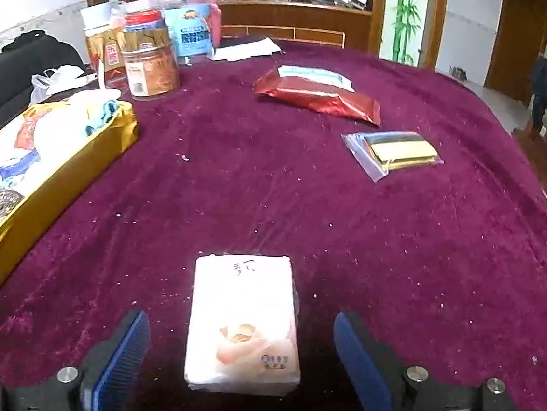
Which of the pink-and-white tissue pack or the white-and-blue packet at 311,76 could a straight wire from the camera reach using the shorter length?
the pink-and-white tissue pack
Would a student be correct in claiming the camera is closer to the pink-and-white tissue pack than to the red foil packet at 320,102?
yes
